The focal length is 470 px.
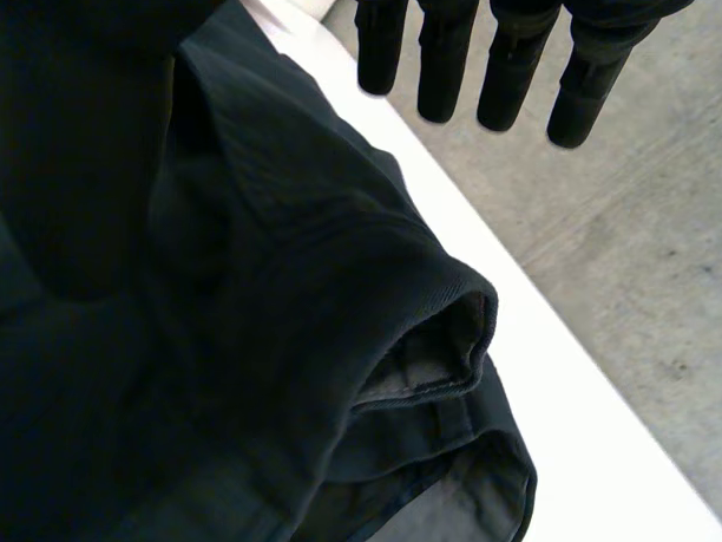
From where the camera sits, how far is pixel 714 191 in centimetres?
52.1

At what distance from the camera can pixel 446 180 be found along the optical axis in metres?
0.689

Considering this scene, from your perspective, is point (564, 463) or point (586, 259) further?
point (586, 259)

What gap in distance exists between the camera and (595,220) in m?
0.595

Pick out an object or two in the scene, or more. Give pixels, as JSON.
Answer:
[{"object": "cloth", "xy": [261, 376]}]

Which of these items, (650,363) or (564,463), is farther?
(650,363)

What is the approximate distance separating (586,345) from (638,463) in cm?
16.6

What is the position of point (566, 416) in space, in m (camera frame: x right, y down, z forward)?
(0.189, 0.133, 0.425)

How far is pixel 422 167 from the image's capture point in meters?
0.647

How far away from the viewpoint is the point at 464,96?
2.279 feet

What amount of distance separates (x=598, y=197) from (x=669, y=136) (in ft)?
0.334

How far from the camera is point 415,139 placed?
0.727 metres

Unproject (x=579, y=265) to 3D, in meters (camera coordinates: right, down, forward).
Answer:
(0.287, -0.008, 0.607)

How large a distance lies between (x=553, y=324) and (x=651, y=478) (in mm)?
192

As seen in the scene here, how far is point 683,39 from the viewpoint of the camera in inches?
20.96

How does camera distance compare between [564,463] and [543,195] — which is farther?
[543,195]

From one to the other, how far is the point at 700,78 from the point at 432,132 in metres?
0.343

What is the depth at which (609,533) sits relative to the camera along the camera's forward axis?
341mm
